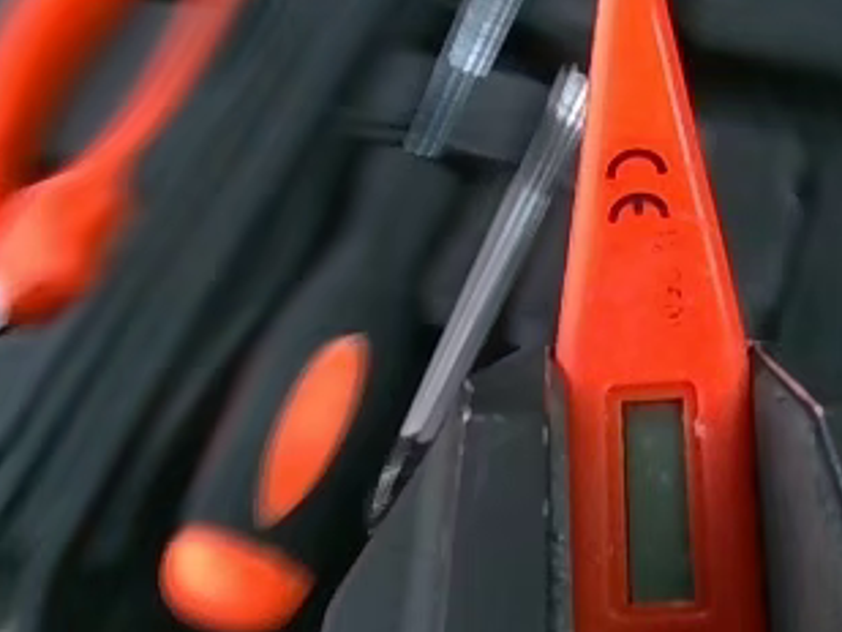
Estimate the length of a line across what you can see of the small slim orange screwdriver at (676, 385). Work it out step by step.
Physical span ≈ 1.5 cm
Edge pixels: (563, 389), (748, 384)
Span in pixels = √((748 - 563)² + (389 - 384)²) = 185 px
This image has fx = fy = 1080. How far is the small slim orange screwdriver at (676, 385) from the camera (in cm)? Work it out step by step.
Depth = focal length × physical span / span in pixels = 1080 × 1.5 / 185 = 8.8 cm
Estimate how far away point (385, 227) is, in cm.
17.6
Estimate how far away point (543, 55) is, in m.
0.192
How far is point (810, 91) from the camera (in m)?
0.189
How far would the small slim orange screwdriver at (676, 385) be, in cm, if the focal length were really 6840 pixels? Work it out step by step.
Depth = focal length × physical span / span in pixels = 6840 × 1.5 / 185 = 55.5 cm
